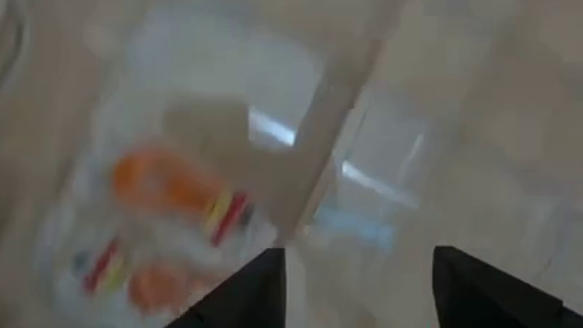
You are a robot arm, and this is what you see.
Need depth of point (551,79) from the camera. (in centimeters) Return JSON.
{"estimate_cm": 22}

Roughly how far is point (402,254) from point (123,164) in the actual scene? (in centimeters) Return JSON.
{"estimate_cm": 13}

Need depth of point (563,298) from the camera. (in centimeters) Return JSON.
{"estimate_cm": 24}

